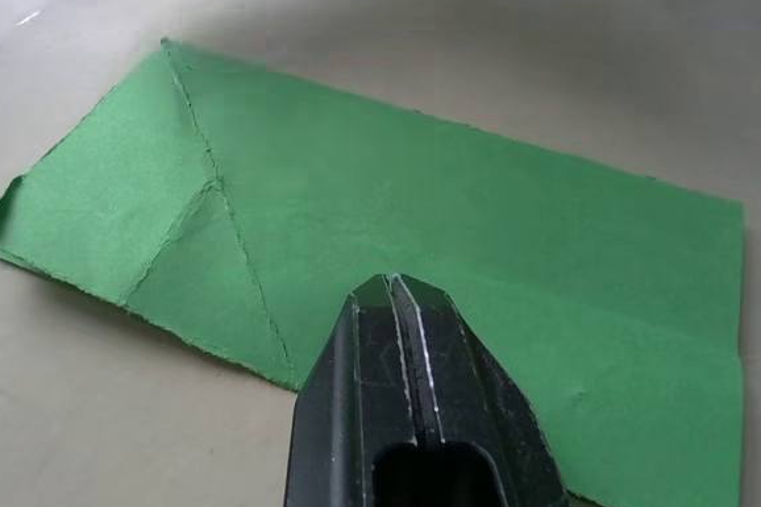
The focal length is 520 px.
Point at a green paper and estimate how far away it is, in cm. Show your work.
Position in the image: (225, 195)
Edges: (41, 162), (740, 376)
Size in the image = √((740 - 41)² + (376 - 162)²) = 731 px
True size ≈ 14.6 cm
Distance = focal length · true size / size in the image = 520 · 14.6 / 731 = 10.4 cm
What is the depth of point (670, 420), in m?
0.090
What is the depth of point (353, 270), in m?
0.106
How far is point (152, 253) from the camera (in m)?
0.105
